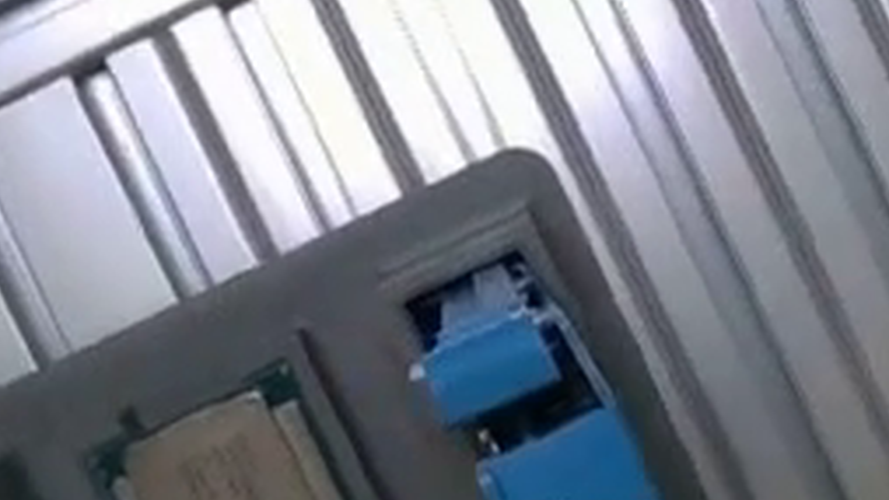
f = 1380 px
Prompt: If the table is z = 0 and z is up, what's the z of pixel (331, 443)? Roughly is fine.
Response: It's 2 cm up.

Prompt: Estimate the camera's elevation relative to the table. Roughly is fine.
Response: The camera is at 34 cm.

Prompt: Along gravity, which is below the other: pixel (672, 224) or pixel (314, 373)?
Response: Pixel (672, 224) is lower.

